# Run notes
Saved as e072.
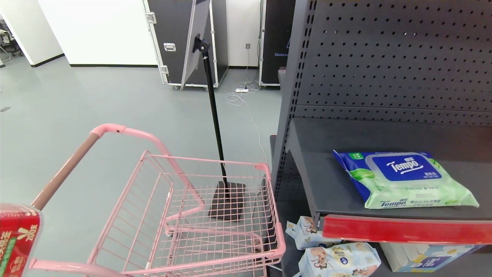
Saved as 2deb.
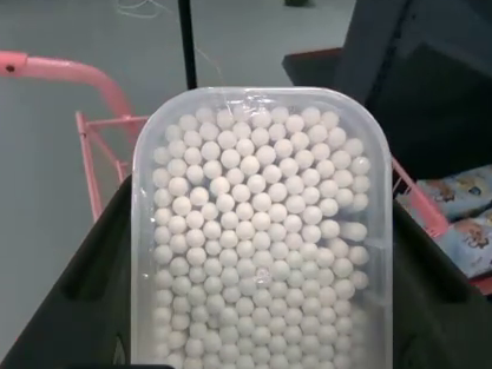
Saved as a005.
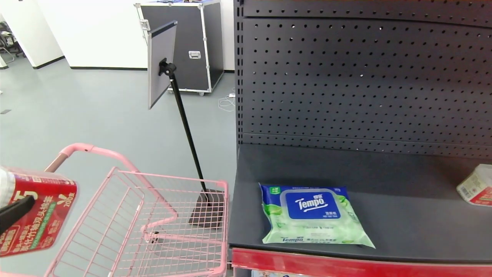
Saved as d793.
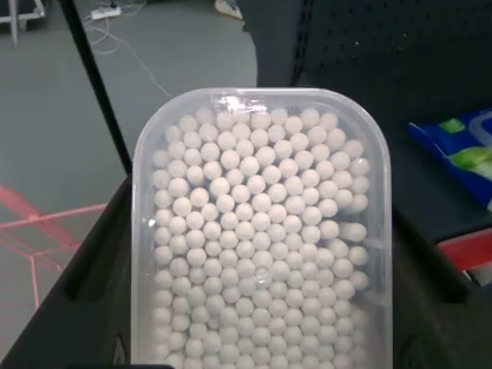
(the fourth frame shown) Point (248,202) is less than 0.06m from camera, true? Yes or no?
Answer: no
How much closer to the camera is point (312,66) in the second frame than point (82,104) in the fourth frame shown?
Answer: 0.75m
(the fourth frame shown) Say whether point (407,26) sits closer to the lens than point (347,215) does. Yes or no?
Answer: no
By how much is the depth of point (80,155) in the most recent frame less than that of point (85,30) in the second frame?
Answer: 0.33m
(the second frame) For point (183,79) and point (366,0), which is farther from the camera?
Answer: point (183,79)
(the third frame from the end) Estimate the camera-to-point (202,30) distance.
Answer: 2.03m
